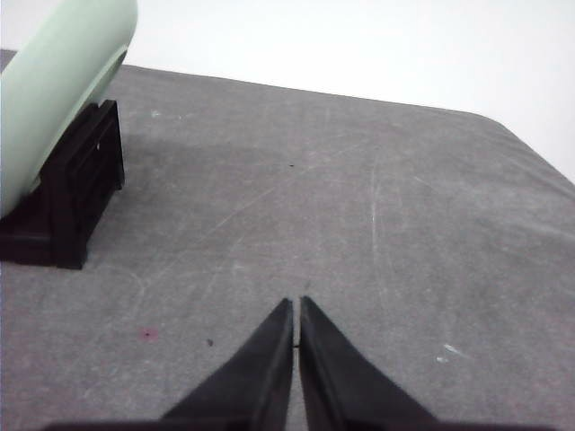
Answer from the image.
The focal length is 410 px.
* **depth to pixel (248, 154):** 18.1 inches
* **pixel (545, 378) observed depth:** 10.3 inches
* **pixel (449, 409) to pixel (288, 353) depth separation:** 5.4 inches
